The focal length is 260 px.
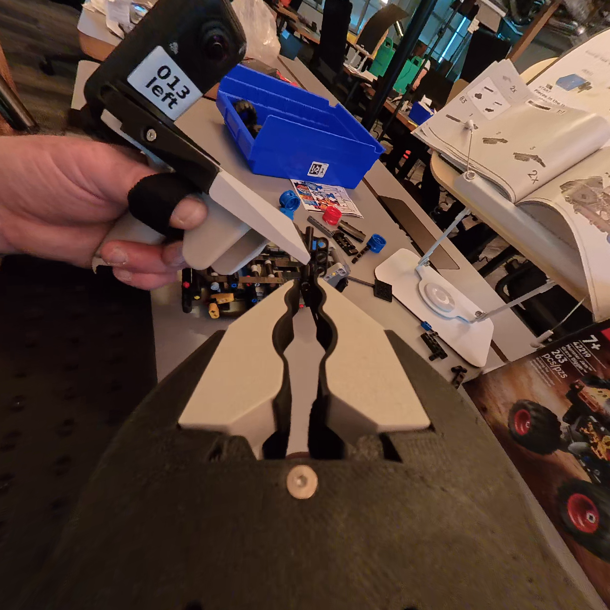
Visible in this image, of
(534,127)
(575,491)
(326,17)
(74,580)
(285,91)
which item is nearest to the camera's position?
(74,580)

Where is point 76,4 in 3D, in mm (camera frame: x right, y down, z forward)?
(-1278, -1679, 1429)

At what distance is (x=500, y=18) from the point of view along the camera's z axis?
1639 millimetres

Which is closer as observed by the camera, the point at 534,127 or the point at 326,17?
the point at 534,127

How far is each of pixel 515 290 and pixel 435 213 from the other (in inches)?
49.75

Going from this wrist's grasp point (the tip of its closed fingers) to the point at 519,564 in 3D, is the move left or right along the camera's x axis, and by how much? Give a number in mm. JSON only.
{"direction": "right", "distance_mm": 33}

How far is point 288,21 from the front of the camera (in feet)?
11.66

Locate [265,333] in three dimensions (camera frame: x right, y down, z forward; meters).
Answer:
(-0.014, 0.010, 0.092)

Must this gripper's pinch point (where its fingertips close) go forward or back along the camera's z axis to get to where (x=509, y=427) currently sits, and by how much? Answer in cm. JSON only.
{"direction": "forward", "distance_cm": 15.6}

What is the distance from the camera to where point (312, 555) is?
4.1 centimetres

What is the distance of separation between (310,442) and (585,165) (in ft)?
1.42

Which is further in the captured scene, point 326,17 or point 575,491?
point 326,17

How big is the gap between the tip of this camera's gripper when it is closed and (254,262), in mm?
134

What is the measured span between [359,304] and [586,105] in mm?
380

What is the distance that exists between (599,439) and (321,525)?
0.35 meters

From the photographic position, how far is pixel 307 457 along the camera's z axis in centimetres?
22.4

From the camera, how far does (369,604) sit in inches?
1.44

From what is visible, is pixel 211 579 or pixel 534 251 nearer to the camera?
pixel 211 579

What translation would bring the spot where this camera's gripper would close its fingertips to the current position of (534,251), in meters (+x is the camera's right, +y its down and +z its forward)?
(0.278, -0.050, 0.158)

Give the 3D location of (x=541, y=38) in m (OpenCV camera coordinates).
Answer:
(4.540, -5.114, 4.919)

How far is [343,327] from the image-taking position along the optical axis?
0.10 m

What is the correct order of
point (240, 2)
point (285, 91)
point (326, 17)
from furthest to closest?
1. point (326, 17)
2. point (240, 2)
3. point (285, 91)

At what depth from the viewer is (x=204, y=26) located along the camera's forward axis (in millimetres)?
155

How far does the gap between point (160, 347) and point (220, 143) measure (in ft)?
1.44

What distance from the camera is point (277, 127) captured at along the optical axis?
1.359 feet

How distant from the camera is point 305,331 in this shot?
12.04 inches

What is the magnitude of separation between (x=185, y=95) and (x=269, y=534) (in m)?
0.25
